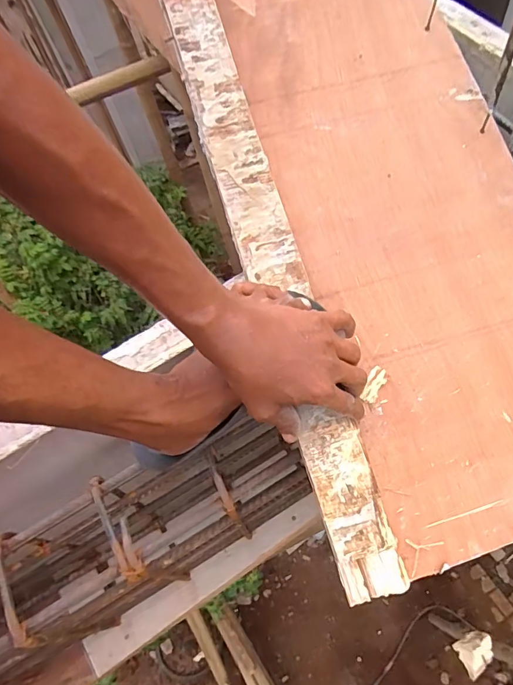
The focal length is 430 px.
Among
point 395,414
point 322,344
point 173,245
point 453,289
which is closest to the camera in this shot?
point 173,245

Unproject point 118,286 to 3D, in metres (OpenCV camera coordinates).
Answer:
(-0.608, -0.233, 2.076)

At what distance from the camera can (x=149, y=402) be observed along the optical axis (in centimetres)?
34.7

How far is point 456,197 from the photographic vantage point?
495 mm

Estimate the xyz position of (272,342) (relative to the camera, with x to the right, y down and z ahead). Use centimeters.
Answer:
(1.4, 0.2, 32.3)

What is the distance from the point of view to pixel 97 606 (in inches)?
17.63

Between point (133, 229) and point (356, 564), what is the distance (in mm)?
324

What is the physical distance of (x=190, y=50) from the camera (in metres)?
0.536

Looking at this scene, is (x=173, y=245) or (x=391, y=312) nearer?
(x=173, y=245)

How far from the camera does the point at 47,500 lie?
0.531 m

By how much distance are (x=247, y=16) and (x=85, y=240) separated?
48.9 centimetres

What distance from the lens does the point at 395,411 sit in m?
0.419

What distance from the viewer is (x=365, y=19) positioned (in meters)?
0.592

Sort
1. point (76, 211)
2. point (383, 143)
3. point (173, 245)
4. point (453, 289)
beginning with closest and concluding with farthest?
point (76, 211) → point (173, 245) → point (453, 289) → point (383, 143)

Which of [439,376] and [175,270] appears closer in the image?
[175,270]

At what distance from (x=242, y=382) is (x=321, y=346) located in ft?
0.228

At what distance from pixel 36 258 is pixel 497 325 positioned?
2153 mm

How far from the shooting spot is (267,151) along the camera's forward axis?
525mm

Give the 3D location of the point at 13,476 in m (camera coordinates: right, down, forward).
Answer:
(-0.246, 0.141, 0.458)

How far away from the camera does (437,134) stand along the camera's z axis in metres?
0.523

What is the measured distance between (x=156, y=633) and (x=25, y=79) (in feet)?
2.066

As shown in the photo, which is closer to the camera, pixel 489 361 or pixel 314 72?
pixel 489 361

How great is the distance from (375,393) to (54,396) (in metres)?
0.284
